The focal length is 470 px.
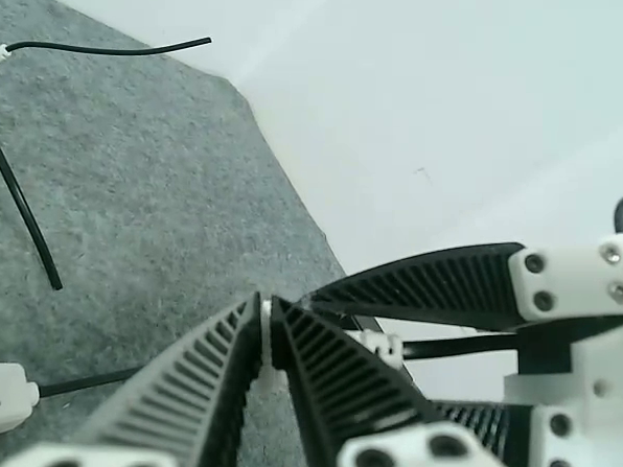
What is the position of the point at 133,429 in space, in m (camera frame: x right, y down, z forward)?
(-0.030, 0.033, 0.080)

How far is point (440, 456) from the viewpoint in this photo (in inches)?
2.90

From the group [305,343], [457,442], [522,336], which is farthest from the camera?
[522,336]

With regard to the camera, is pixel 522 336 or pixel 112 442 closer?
pixel 112 442

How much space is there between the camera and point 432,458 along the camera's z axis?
0.238 feet

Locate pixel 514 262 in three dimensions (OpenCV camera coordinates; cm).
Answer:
(5.9, 0.8, 13.9)

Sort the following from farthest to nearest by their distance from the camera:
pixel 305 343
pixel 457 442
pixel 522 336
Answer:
pixel 522 336
pixel 305 343
pixel 457 442

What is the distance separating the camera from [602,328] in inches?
5.20

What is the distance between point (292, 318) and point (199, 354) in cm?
2.6

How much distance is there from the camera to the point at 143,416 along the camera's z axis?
83 mm

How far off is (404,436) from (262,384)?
64 mm

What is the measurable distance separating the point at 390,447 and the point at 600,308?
0.297 ft

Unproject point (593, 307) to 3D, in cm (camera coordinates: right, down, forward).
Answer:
(7.7, 2.0, 13.3)

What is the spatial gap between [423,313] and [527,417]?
3.6 centimetres

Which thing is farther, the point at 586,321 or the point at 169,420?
the point at 586,321

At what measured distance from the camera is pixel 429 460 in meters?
0.071

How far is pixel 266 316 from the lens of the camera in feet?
0.439

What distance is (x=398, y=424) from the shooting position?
8.0cm

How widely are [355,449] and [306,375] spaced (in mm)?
24

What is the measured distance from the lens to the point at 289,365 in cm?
10.7

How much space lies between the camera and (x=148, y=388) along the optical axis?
8.9cm

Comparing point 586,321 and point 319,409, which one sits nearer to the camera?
point 319,409

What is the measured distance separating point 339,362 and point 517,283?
6.8cm
